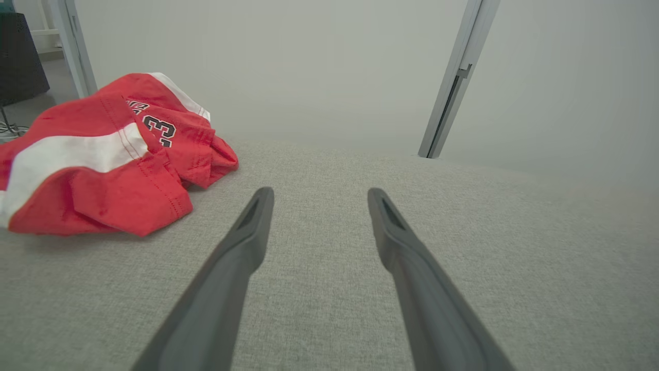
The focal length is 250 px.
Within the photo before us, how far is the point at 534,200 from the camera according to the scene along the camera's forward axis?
338 mm

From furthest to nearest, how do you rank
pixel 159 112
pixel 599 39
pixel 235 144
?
pixel 599 39 > pixel 235 144 > pixel 159 112

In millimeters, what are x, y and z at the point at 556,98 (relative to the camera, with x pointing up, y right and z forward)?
(208, 602, 640)

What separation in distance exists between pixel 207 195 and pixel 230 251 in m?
0.229

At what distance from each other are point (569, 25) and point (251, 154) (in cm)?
77.3

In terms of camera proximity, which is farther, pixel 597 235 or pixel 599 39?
pixel 599 39

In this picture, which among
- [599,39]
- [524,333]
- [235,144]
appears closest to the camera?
[524,333]

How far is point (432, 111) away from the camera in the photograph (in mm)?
690

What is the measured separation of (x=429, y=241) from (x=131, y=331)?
249 mm

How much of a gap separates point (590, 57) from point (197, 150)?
0.888 metres

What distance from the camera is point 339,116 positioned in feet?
2.345

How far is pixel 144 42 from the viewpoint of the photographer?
65.6cm

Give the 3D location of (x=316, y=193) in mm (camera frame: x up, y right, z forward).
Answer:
(-19, -15, 298)

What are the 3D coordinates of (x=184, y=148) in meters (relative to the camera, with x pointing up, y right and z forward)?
(0.032, -0.157, 0.271)

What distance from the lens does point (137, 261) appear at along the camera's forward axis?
7.89 inches

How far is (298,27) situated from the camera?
611mm

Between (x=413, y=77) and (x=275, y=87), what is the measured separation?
37.0 centimetres

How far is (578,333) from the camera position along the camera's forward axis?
0.606 ft

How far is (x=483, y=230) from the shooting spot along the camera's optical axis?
0.272 meters

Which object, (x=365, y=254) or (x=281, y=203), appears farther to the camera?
(x=281, y=203)

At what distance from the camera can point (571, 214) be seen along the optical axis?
1.057 ft

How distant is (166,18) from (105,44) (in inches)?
8.44

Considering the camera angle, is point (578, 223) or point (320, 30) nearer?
point (578, 223)
